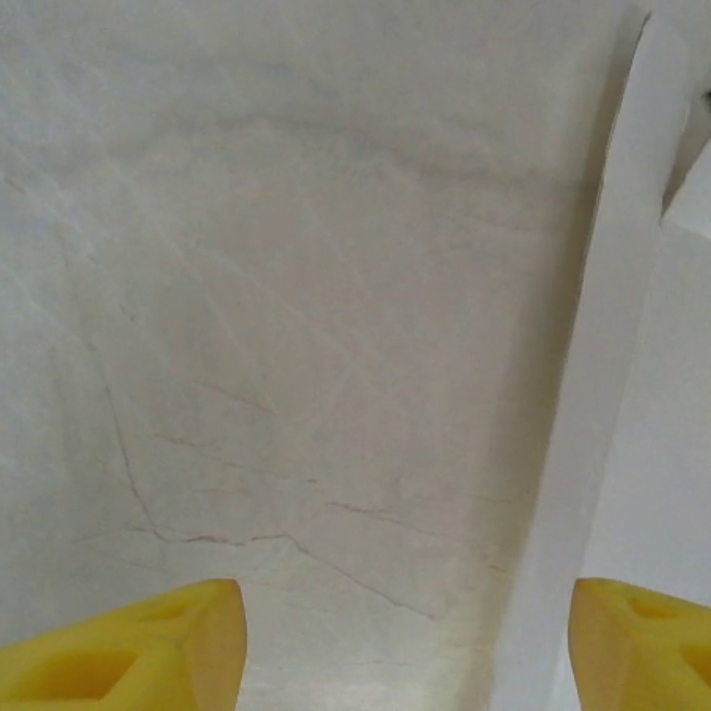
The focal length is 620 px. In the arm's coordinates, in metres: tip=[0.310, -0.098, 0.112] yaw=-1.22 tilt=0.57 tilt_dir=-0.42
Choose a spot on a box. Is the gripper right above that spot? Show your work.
Box: at (696, 483)
Spot straight below the gripper: (272, 485)
Offset right in the image ≈ 0.164 m
Offset up in the image ≈ -0.014 m
Image right, in the arm's axes = (cos(yaw), sin(yaw)) = (cos(-1.22), sin(-1.22)) = (0.344, -0.939)
Image up, in the arm's axes = (-sin(yaw), cos(yaw)) = (0.939, 0.344)
Move = offset right · image right + offset up · image up = 0.164 · (0.344, -0.939) + (-0.014) · (0.939, 0.344) = (0.043, -0.159) m
Goal = tip + move = (0.310, -0.098) + (0.043, -0.159) = (0.353, -0.257) m
Distance to move = √(0.043² + (-0.159)²) = 0.165 m
Lined up (within 0.02 m)? 0.165 ≥ 0.02, so no
